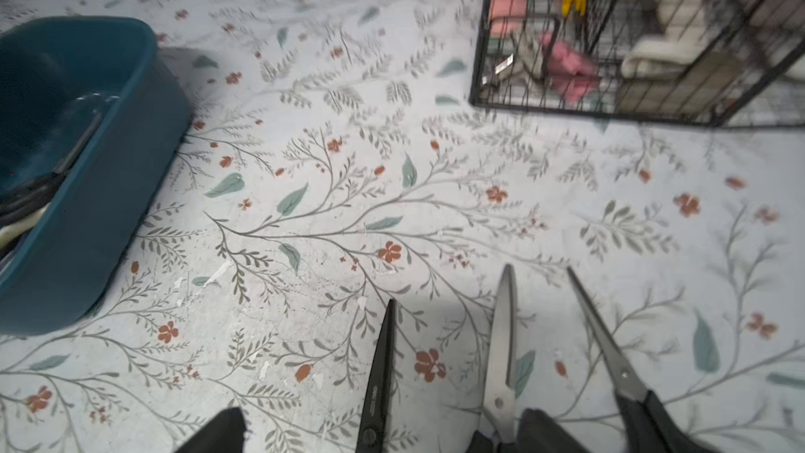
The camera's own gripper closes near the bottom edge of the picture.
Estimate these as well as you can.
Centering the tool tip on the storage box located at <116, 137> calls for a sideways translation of 19 centimetres left.
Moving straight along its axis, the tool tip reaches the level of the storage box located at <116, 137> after 16 centimetres.
